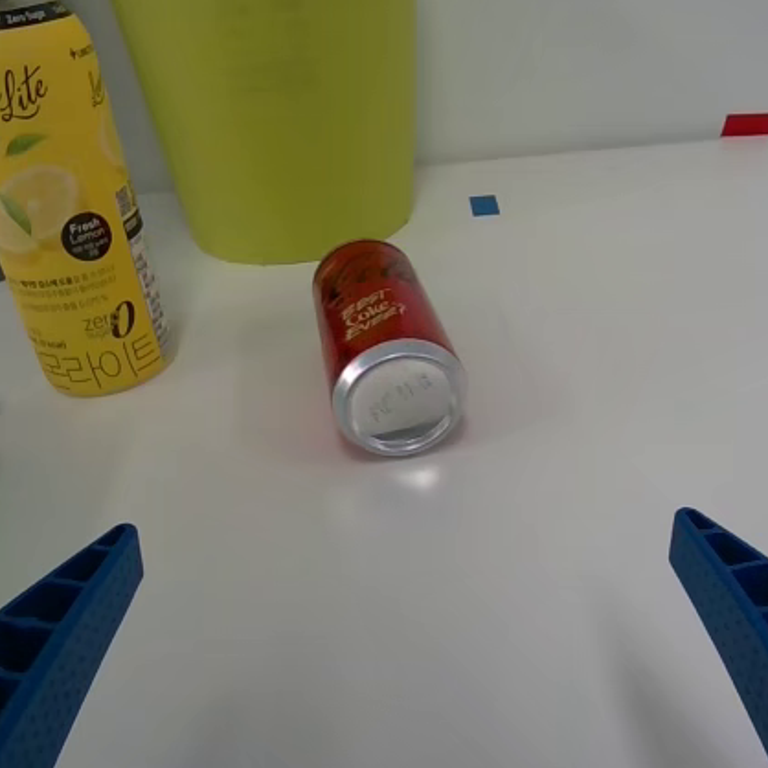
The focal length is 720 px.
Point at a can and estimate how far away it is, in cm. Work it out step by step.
Location: (388, 344)
Edge pixels: (323, 359), (446, 338)
Span in the image = sqrt((446 - 323)^2 + (359 - 338)^2) = 125 px
Physical span: about 4.9 cm
Depth = focal length * physical span / span in the image = 720 * 4.9 / 125 = 28.2 cm
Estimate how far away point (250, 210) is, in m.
0.437
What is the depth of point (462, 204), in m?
0.523
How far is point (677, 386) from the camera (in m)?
0.316
